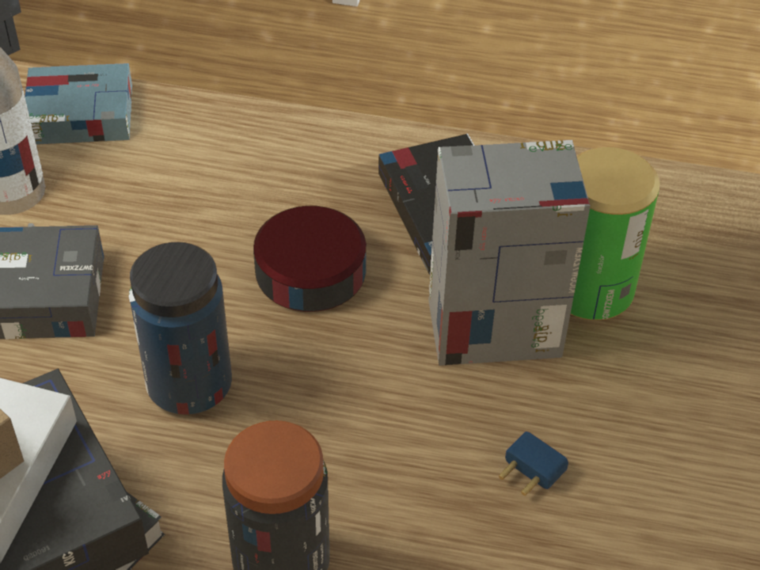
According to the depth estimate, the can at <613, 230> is 95 centimeters from the camera.
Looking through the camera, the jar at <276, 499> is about 79 centimeters away.
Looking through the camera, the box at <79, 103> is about 114 centimeters away.
